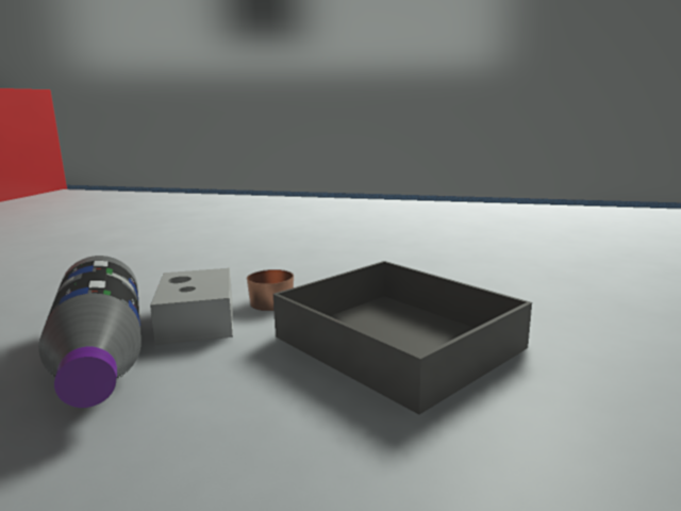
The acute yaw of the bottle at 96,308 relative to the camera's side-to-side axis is 68 degrees.
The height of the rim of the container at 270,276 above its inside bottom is 0.7 in.
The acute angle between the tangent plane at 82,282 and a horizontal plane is 9 degrees.
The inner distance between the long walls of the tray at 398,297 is 4.5 in.
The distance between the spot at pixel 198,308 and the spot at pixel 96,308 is 3.3 in.
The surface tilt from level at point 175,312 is 90 degrees.
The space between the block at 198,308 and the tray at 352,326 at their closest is 1.3 in.
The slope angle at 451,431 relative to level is 0 degrees.
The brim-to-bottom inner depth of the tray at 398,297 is 1.3 in.
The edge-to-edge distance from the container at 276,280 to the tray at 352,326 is 1.6 in.
